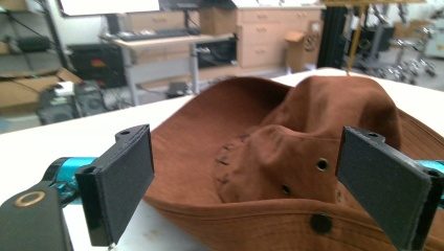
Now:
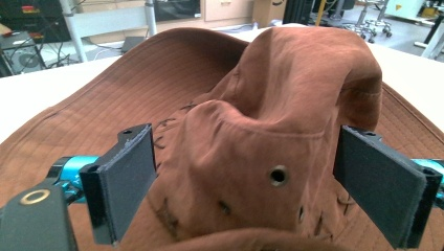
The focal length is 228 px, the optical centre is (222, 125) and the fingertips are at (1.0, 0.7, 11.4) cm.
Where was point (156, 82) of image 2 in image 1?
[216, 117]
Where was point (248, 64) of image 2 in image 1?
[293, 102]
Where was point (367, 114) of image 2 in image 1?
[391, 136]
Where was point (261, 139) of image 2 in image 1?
[311, 142]
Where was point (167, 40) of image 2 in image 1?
[225, 86]
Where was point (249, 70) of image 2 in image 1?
[294, 107]
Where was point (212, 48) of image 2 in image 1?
[260, 91]
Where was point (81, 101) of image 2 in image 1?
[165, 130]
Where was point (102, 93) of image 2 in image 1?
[178, 124]
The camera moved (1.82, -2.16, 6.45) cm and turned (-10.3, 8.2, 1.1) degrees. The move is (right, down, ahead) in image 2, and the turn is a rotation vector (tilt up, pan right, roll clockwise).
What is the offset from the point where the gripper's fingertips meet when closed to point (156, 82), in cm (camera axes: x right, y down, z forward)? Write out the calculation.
Match in image 1: (216, 117)
Lens distortion: small
Corrected for the turn = (216, 117) rotated by (10.3, -8.2, -1.1) degrees = (182, 75)
Shift in x = 182 - 156 = 26 px
Pixels from centre = 182 - 222 = -40 px
Depth = (focal length · move right - pixels from centre · move ahead) / shift = (228 · 1.82 - (-40) · 6.45) / 26 = (414.96 - (-258)) / 26 = 672.96 / 26 = 25.9 cm
Right of the camera = (x - centre x) · depth / focal length = (156 - 222) · 25.9 / 228 = -7.5 cm
Down from the camera = (y - centre y) · depth / focal length = (82 - 125) · 25.9 / 228 = -4.9 cm
Offset = (right, down, depth) - fingertips = (-7.5, -4.9, 25.9) - (1.0, 0.7, 11.4) = (-8.5, -5.6, 14.5) cm
Between the fingers? no
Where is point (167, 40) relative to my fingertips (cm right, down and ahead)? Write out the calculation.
Match in image 1: (225, 86)
Lens distortion: small
Corrected for the turn = (225, 86) rotated by (10.3, -8.2, -1.1) degrees = (190, 42)
Shift in x = 190 - 167 = 23 px
Pixels from centre = 190 - 222 = -32 px
Depth = (focal length · move right - pixels from centre · move ahead) / shift = (228 · 1.82 - (-32) · 6.45) / 23 = (414.96 - (-206.4)) / 23 = 621.36 / 23 = 27.0 cm
Right of the camera ≈ -6.6 cm
Down from the camera ≈ -10.2 cm
Offset = (right, down, depth) - fingertips = (-6.6, -10.2, 27.0) - (1.0, 0.7, 11.4) = (-7.6, -10.9, 15.6) cm
Between the fingers? no
